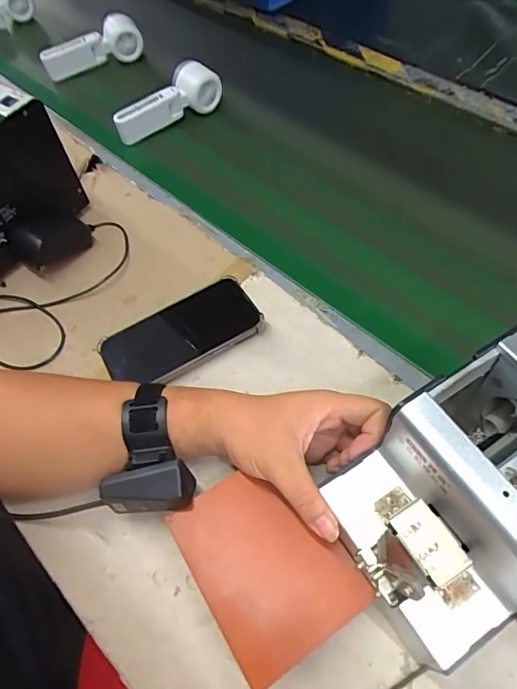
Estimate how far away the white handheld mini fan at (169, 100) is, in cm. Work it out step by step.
Edges: (113, 121), (220, 77)
Actual span ≈ 16.8 cm
Span in the image = √((220 - 113)² + (121 - 77)²) = 116 px
Focal length ≈ 460 px
Distance = focal length · actual span / span in the image = 460 · 16.8 / 116 = 66.6 cm
